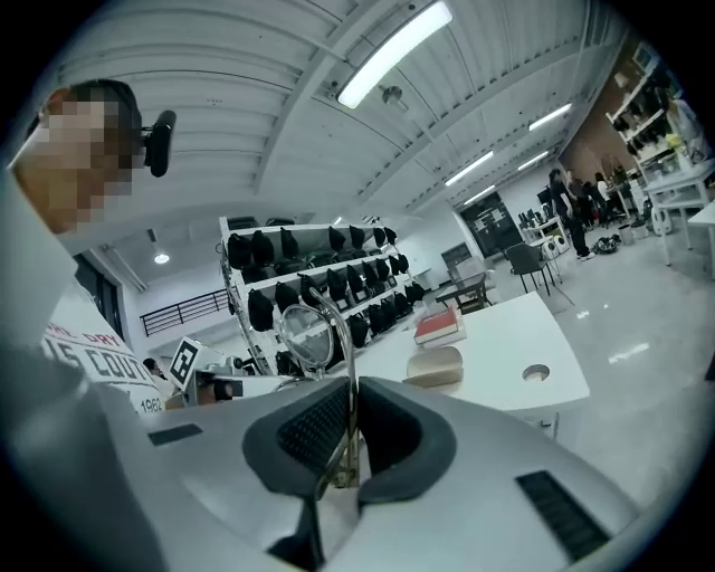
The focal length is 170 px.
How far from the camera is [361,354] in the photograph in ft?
4.472

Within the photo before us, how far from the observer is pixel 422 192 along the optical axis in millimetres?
3840

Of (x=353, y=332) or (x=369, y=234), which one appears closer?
(x=353, y=332)

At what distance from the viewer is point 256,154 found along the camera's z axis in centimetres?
131.7

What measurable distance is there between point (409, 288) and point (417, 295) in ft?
0.427

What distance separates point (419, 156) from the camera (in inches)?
95.75

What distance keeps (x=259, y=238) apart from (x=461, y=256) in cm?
505.7

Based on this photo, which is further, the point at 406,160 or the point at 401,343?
the point at 406,160

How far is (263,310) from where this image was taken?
2.815ft

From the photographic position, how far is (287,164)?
1662 millimetres

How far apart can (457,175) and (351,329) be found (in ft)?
11.964

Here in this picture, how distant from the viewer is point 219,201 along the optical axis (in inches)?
55.35

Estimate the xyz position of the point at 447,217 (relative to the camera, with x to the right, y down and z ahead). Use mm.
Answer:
(2601, -2112, 4344)

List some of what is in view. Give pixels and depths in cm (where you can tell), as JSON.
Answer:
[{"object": "case", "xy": [435, 366], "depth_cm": 44.4}, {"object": "round lens", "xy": [302, 335]}]

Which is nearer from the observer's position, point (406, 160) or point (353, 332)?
point (353, 332)

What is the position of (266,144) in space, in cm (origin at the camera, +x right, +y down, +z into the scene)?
(-91.3, -145.1, 124.8)

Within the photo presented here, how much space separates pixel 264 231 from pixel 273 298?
492mm

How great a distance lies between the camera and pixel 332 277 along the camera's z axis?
129.6 centimetres
